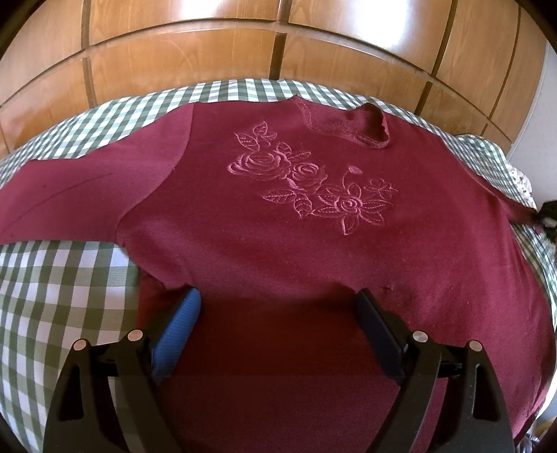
Figure out whether the spot at (198, 84) or the dark red sweater at (279, 228) is nearer the camera.
Answer: the dark red sweater at (279, 228)
Tell me which of the spot at (391, 226) and the spot at (123, 83) is more distant from the lens.
Answer: the spot at (123, 83)
Which has the larger distance to the camera, the spot at (384, 228) or the spot at (220, 99)?
Answer: the spot at (220, 99)
which one is more distant the spot at (357, 228) or the spot at (213, 347)
Answer: the spot at (357, 228)
Quick check: how far is the spot at (213, 347) from the dark red sweater at (279, 228)?
Answer: ~0.077 m
Please compute the straight-line distance between the spot at (123, 83) and the spot at (391, 226).
Answer: ~0.500 m
